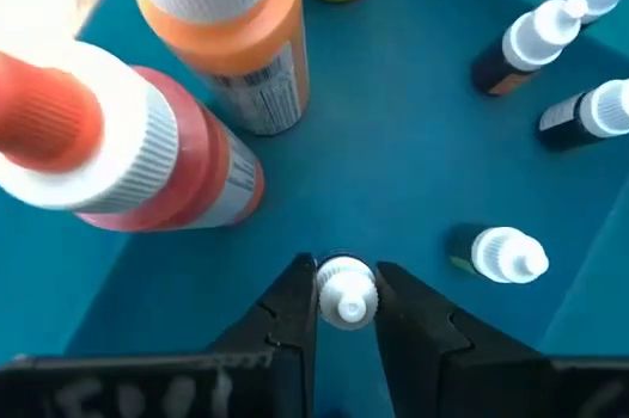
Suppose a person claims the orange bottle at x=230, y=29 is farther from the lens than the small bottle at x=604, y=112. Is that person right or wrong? wrong
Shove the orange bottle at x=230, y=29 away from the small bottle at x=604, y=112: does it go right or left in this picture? left
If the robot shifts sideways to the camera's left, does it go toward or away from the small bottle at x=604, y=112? away from
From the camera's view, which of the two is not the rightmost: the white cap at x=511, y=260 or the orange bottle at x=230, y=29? the orange bottle
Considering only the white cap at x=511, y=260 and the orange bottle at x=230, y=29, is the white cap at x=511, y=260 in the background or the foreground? the background
